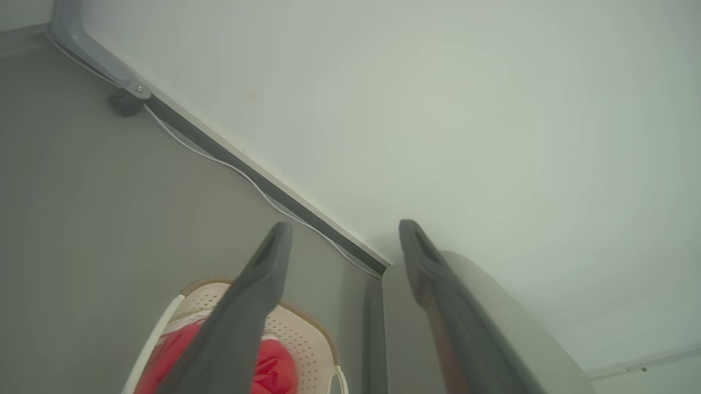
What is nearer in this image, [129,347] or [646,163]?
[129,347]

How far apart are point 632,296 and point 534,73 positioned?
105.1 centimetres

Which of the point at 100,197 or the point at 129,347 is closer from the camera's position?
the point at 129,347

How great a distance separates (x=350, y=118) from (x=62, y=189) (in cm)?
56.3

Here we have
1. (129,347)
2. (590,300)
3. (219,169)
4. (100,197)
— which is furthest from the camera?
(590,300)

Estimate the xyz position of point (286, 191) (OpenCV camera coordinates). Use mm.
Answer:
(-191, -45, 780)

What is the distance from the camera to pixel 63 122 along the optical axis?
484 mm

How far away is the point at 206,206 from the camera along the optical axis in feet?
2.054

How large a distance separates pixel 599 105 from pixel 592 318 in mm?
1038

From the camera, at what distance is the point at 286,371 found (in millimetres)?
471

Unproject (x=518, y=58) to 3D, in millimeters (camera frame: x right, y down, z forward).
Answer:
(331, -296, 522)

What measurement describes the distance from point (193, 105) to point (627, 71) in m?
0.952

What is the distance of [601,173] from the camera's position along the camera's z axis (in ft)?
2.167

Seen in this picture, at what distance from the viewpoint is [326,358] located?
1.567 ft

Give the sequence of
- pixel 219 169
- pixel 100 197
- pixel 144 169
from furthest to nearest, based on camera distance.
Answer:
pixel 219 169 → pixel 144 169 → pixel 100 197

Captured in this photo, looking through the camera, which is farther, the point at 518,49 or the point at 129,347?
the point at 518,49

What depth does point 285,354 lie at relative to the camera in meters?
0.491

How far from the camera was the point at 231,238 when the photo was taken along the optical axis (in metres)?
0.632

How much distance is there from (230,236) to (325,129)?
0.344m

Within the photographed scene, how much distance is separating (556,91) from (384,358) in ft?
2.327

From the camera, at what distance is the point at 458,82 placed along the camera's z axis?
562 millimetres

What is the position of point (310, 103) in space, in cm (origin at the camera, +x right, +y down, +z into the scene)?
(-9.5, -24.1, 61.8)

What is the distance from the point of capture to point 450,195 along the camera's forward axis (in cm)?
75.6
